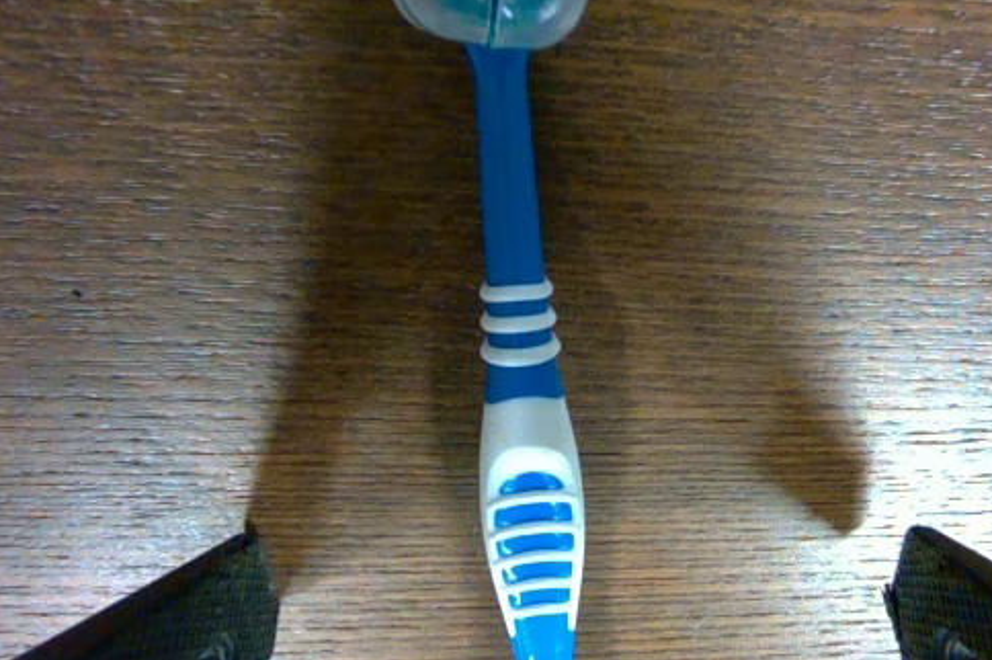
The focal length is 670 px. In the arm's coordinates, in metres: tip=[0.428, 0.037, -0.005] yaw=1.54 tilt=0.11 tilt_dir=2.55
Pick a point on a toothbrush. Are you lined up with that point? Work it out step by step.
Toothbrush: pixel (503, 5)
Going straight down, the gripper lands at: (582, 566)
Error right in the image ≈ -0.008 m
Error up in the image ≈ 0.072 m
Image right, in the arm's axes = (cos(yaw), sin(yaw)) = (cos(1.54), sin(1.54)) = (0.031, 1.000)
Image up, in the arm's axes = (-sin(yaw), cos(yaw)) = (-1.000, 0.031)
Move = error right · image right + error up · image up = -0.008 · (0.031, 1.000) + 0.072 · (-1.000, 0.031) = (-0.072, -0.006) m
New position = tip + move = (0.428, 0.037) + (-0.072, -0.006) = (0.356, 0.031) m
Length of the move = √((-0.072)² + (-0.006)²) = 0.072 m
Lined up (within 0.02 m)? 0.072 ≥ 0.02, so no
